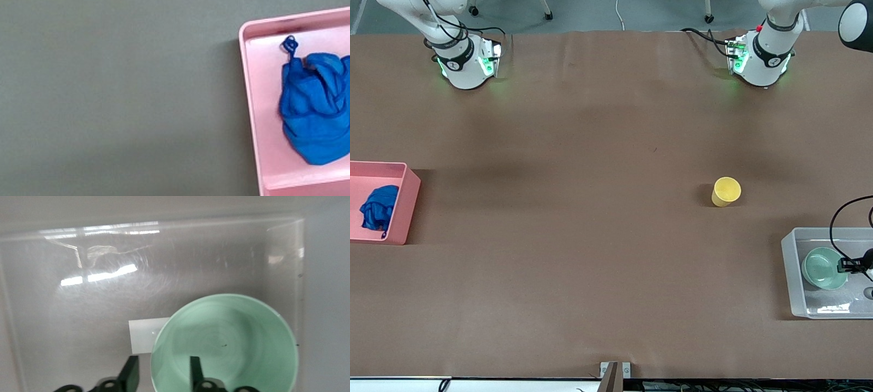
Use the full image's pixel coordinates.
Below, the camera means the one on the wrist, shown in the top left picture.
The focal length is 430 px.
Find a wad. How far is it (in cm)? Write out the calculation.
Position in the image: (323, 106)
Endpoints: (323, 164), (327, 53)
Size in the image = √((327 - 323)² + (164 - 53)²) = 111 px
Physical size ≈ 15.3 cm
Depth = focal length × physical size / size in the image = 430 × 15.3 / 111 = 59.3 cm
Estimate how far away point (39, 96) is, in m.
0.61
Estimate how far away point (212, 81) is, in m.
0.59
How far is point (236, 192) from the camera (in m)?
0.63
